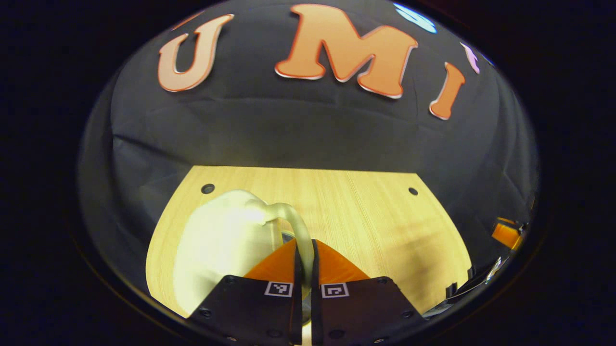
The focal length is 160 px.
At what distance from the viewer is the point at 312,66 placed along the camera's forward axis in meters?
0.272

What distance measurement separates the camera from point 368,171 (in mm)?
565

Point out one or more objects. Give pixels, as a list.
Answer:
- suitcase lid (221,244)

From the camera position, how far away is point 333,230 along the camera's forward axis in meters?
0.368

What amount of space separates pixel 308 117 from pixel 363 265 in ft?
1.450

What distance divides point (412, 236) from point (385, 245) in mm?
97

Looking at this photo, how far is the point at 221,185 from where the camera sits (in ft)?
1.620

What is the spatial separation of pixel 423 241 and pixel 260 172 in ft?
1.973

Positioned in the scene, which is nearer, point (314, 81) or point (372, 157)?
point (314, 81)

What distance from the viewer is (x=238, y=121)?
1.192 ft

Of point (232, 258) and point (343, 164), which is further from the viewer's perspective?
point (343, 164)

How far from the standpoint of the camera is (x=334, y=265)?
9.0 centimetres

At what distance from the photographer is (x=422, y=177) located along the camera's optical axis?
608 millimetres

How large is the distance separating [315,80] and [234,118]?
23.8 cm

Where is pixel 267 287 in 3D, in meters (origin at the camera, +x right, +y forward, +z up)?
(-0.021, 0.059, -0.067)

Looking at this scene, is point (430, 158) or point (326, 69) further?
point (430, 158)

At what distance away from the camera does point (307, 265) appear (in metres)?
0.095

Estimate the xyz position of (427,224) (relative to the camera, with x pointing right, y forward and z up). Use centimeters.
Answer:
(38.4, 35.8, -17.6)
